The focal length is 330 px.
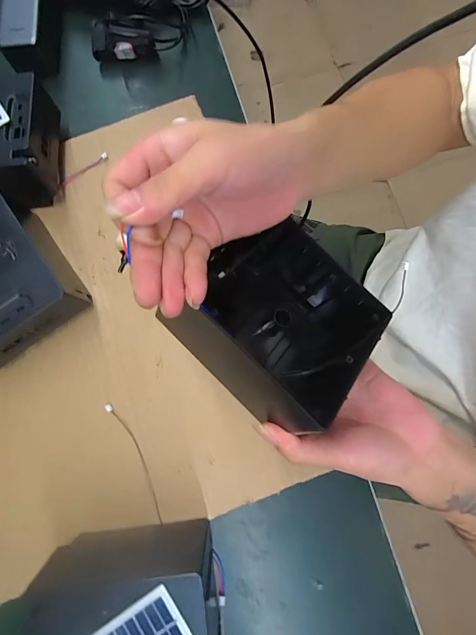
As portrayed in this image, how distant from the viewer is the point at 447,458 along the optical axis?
27.6cm

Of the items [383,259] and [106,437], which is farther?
[383,259]

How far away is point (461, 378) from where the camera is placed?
0.42 m

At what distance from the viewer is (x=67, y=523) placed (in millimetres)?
315

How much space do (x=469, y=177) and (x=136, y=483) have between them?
63.2 cm

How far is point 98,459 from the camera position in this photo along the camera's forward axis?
332mm

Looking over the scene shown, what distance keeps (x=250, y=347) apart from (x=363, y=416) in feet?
0.35

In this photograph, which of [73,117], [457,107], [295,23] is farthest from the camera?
[295,23]

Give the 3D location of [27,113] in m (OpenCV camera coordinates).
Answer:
(-0.220, -0.213, 0.312)

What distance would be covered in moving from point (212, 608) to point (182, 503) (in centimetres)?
8.9

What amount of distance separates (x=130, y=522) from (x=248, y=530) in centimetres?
11.4

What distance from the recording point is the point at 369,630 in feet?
1.10

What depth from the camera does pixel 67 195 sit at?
37.0 centimetres

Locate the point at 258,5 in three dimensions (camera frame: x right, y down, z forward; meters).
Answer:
(0.085, -1.345, 1.320)

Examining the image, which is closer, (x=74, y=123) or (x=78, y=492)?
(x=78, y=492)

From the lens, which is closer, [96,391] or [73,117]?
[96,391]

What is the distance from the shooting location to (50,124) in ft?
1.14

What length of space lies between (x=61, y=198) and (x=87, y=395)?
9.14 inches

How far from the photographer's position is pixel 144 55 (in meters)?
0.39

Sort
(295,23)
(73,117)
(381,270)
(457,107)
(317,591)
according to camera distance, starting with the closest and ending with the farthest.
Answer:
(457,107)
(317,591)
(73,117)
(381,270)
(295,23)

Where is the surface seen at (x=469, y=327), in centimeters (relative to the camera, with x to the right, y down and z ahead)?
(27.2, 0.8, 41.7)

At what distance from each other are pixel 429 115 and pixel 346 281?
0.18m

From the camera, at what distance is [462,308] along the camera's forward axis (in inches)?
16.59
